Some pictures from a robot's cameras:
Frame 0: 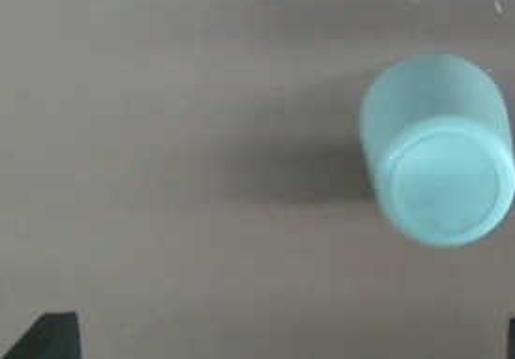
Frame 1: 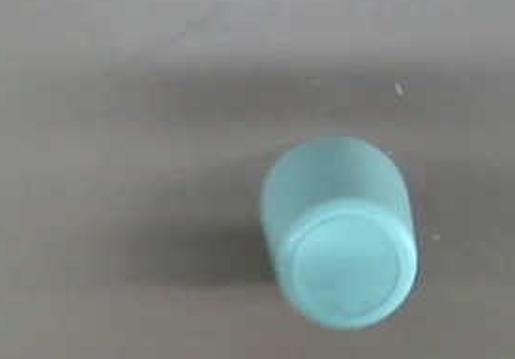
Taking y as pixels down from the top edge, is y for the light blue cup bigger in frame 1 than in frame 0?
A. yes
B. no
A
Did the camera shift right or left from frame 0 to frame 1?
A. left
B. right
B
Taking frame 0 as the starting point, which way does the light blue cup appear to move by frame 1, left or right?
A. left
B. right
A
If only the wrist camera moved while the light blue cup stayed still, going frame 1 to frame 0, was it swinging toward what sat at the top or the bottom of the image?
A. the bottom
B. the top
A
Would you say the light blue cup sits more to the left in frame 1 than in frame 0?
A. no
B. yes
B
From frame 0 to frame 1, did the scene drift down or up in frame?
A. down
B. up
A
